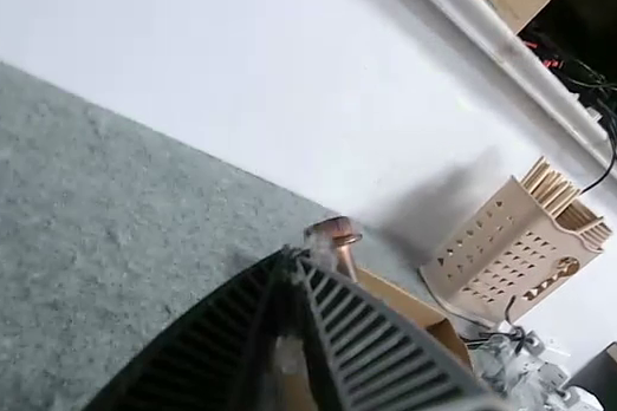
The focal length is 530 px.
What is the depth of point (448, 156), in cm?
63.6
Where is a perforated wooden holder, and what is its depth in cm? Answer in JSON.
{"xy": [510, 252], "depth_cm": 59.9}
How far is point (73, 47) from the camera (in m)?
0.409
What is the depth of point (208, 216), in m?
0.418
